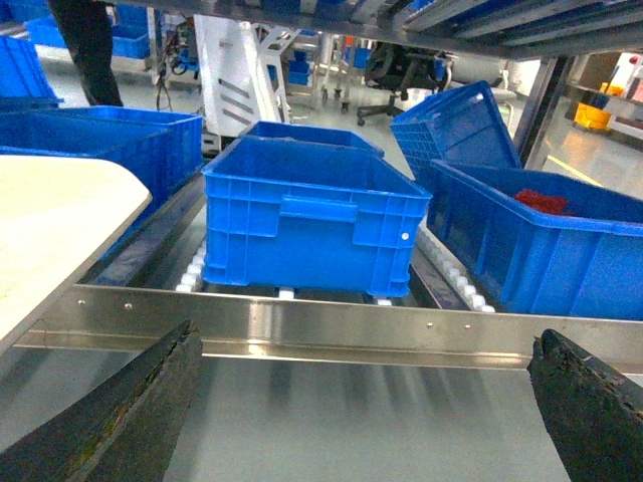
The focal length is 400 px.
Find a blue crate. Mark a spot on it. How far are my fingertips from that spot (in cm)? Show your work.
Where the fingertips would meet: at (364, 339), depth ≈ 10.1 cm
Blue crate: at (304, 215), depth ≈ 53.0 cm
Ahead = object depth - fingertip depth = 53.0 - 10.1 = 42.9 cm
Right of the fingertips ≈ -4.0 cm
Down from the fingertips ≈ -6.7 cm
Distance = sqrt(ahead^2 + right^2 + down^2) = sqrt(42.9^2 + (-4.0)^2 + (-6.7)^2) = 43.6 cm
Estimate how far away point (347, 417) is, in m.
0.818
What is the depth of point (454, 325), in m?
0.583
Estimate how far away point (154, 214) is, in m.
0.818
